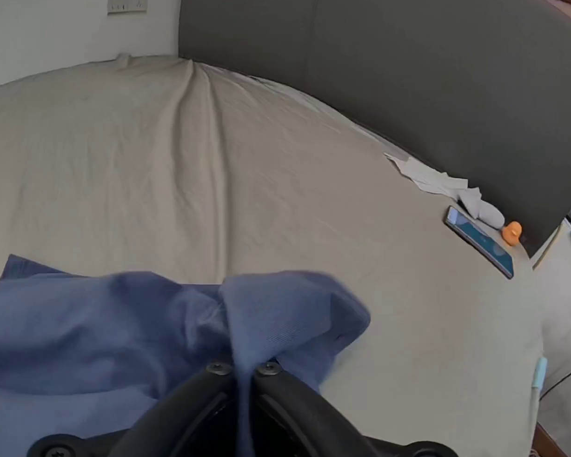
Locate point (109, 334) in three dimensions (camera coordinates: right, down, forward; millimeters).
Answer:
(-93, 58, 113)

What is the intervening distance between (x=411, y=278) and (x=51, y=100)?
0.730m

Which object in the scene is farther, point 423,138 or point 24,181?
point 423,138

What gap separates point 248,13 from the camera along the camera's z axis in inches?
26.23

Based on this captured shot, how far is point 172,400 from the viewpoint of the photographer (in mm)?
63

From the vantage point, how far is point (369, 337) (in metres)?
0.184

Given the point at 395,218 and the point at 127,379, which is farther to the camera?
the point at 395,218

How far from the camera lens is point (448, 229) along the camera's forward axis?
1.113 ft

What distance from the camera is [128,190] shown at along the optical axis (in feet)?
0.758

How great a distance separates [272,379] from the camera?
0.263 ft

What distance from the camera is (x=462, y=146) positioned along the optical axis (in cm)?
48.7

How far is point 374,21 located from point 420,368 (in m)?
0.666

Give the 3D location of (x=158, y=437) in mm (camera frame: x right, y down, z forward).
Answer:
(-29, 51, 46)

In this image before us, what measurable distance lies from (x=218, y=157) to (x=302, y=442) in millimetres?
312

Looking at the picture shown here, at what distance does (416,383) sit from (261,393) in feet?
0.495

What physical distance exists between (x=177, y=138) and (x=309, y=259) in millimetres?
247

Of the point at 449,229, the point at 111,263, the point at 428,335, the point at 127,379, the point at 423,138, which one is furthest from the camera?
the point at 423,138

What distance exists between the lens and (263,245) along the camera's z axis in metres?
0.226

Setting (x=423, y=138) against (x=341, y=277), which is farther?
(x=423, y=138)

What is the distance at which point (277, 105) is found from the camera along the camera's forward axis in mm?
553

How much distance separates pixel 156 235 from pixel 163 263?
0.103 ft

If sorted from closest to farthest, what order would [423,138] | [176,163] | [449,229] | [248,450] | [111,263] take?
1. [248,450]
2. [111,263]
3. [176,163]
4. [449,229]
5. [423,138]

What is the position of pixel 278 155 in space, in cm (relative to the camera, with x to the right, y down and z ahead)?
(-0.9, -10.2, 36.0)
